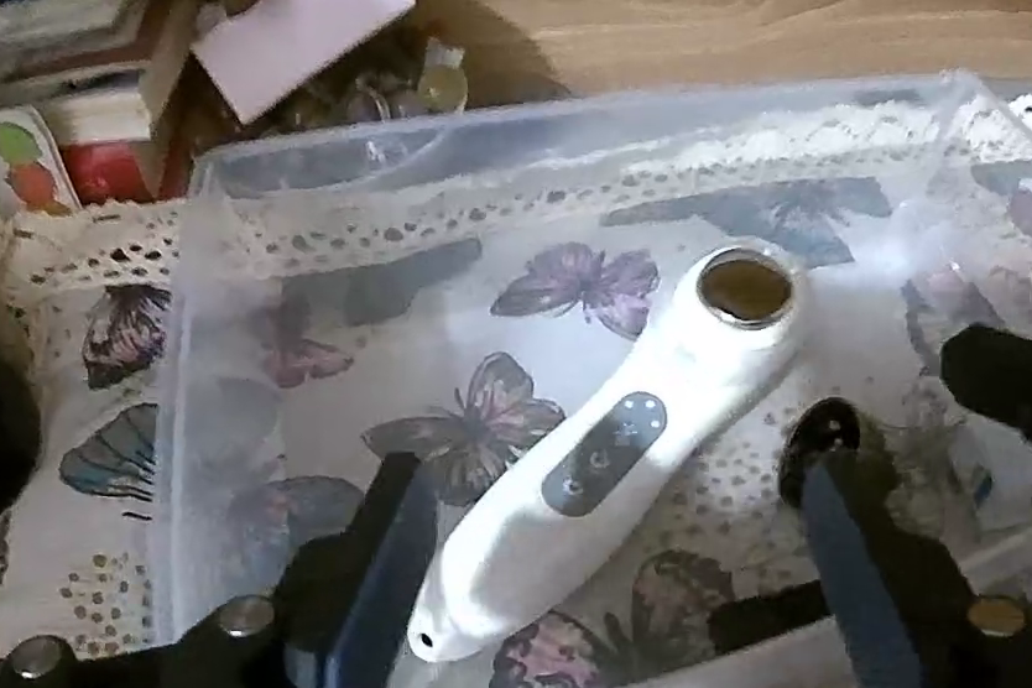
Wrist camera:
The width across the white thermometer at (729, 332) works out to 3.0 centimetres.
